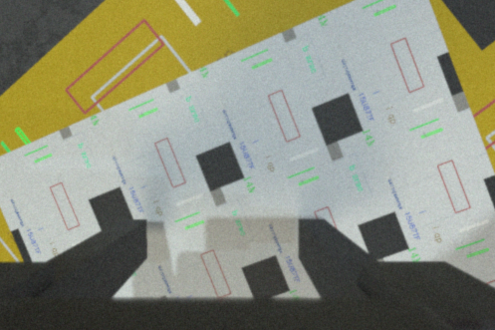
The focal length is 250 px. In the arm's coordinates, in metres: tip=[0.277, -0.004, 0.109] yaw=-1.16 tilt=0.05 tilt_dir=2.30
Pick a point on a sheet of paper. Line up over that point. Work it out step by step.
Sheet of paper: at (278, 157)
Going straight down, the gripper lands at: (226, 226)
Gap right in the image: about 0.033 m
Gap up in the image: about 0.043 m
Image right, in the arm's axes = (cos(yaw), sin(yaw)) = (cos(-1.16), sin(-1.16)) = (0.399, -0.917)
Image up, in the arm's axes = (-sin(yaw), cos(yaw)) = (0.917, 0.399)
Move = gap right * image right + gap up * image up = 0.033 * (0.399, -0.917) + 0.043 * (0.917, 0.399) = (0.053, -0.013) m
Target = tip + move = (0.277, -0.004) + (0.053, -0.013) = (0.330, -0.017) m
Length of the move = sqrt(0.053^2 + (-0.013)^2) = 0.055 m
Lined up before the move (within 0.02 m)? 0.055 >= 0.02, so no
